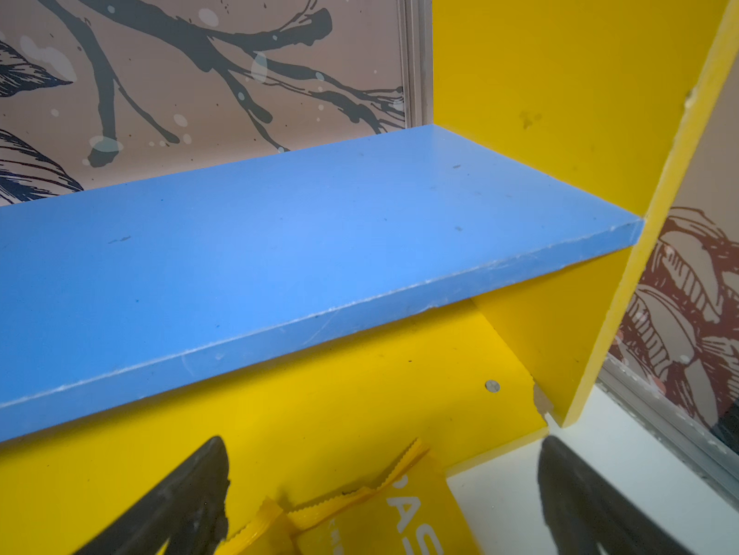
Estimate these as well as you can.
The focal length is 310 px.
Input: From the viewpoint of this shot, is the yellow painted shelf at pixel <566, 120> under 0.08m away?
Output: no
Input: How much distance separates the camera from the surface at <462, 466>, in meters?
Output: 0.187m
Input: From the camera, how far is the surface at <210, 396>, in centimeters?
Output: 24.5cm
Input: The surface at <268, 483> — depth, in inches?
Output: 7.6in
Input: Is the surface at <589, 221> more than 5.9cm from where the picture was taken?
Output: yes
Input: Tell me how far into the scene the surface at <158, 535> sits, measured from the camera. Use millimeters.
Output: 68mm
